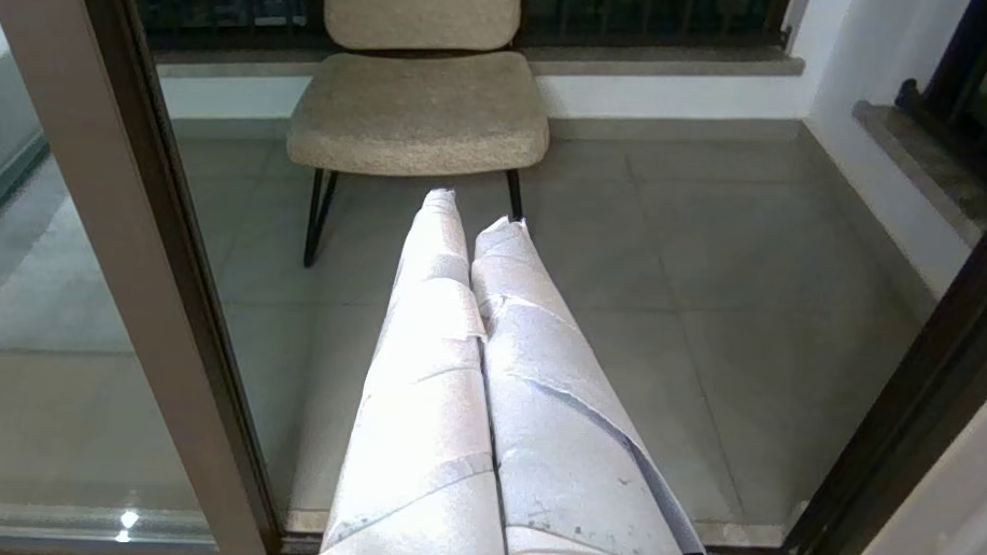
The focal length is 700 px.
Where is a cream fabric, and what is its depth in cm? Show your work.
Position in the image: (394, 116)
Endpoints: (293, 115), (544, 113)
Span in pixels = √((544 - 293)² + (115 - 113)²) = 251 px
Actual span ≈ 62.6 cm
Depth = focal length × actual span / span in pixels = 700 × 62.6 / 251 = 174.6 cm
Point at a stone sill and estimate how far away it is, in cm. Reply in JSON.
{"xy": [658, 60], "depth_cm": 221.9}
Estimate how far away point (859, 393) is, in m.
1.574
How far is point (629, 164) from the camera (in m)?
2.192
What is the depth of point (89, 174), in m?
0.700
